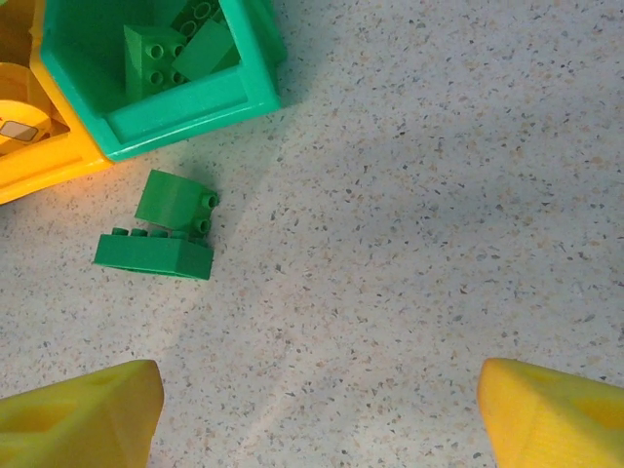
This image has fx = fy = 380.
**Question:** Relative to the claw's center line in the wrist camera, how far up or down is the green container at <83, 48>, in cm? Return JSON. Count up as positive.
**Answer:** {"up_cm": 7.4}

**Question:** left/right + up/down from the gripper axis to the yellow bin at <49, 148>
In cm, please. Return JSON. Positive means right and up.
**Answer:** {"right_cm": -17.7, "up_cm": 1.5}

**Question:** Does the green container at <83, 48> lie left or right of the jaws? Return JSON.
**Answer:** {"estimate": "left"}

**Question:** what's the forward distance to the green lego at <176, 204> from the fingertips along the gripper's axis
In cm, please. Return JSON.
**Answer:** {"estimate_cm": 14.4}

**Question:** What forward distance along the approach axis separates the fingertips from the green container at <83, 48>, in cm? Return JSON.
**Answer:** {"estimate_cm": 18.7}

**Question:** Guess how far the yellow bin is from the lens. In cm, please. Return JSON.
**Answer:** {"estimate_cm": 24.9}

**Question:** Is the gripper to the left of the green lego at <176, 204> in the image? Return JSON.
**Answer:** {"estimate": false}

